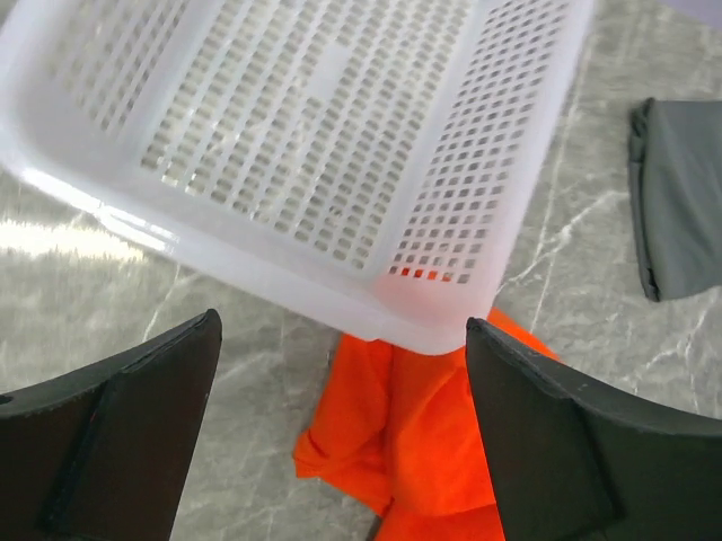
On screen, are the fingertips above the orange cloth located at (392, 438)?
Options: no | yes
yes
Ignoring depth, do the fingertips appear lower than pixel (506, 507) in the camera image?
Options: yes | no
no
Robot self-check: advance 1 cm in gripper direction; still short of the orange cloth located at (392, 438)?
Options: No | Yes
Yes
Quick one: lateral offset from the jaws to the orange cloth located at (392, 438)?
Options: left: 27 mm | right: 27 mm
right: 27 mm
